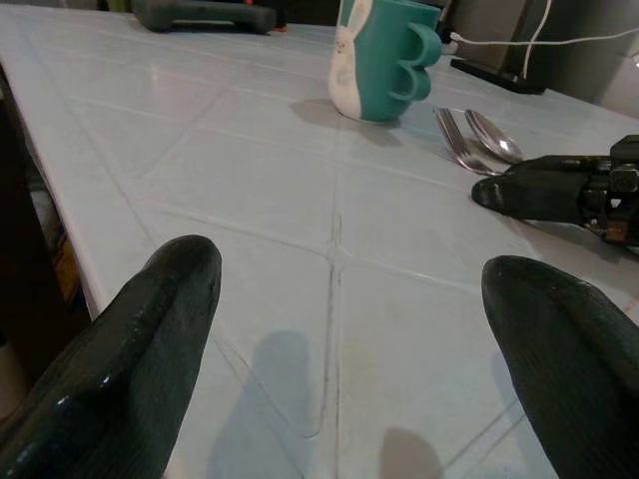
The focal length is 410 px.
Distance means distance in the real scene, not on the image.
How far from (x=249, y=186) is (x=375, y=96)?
15.9 centimetres

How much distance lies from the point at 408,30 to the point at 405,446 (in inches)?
11.21

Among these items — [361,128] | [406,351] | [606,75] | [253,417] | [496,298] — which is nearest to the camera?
[496,298]

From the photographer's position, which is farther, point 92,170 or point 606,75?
point 606,75

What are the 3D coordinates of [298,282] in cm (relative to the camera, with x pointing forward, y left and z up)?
(17.3, 1.1, -1.8)

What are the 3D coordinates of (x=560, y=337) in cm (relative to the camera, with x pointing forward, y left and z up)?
(7.0, -4.1, -1.7)

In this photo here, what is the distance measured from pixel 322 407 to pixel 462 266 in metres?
0.108

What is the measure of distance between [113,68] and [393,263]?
34.1 cm

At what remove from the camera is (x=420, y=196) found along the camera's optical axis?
259 millimetres

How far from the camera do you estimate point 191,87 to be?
0.363 metres

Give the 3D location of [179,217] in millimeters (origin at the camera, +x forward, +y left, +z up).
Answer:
(198, 70, 11)

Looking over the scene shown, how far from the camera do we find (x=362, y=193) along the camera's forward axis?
249mm

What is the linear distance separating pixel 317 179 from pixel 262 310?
0.390 ft

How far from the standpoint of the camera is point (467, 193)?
27.5cm

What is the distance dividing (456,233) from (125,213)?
6.80 inches

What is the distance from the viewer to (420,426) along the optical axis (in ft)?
0.415

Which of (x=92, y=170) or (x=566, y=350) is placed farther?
(x=92, y=170)

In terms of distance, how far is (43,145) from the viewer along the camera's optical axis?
0.237m

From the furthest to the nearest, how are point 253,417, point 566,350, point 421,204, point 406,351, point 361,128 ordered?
point 361,128, point 421,204, point 406,351, point 253,417, point 566,350

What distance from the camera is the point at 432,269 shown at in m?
0.195

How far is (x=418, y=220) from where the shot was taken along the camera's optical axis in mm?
232

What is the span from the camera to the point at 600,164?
22.2cm
